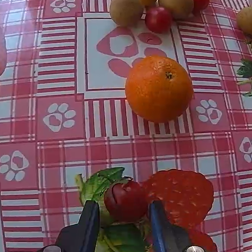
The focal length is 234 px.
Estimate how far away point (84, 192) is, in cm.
13.1
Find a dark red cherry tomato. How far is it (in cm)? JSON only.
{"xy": [126, 200], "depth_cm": 11.6}
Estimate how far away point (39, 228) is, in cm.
12.4
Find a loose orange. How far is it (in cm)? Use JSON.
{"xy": [158, 88], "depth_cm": 11.6}
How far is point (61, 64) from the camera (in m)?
0.14
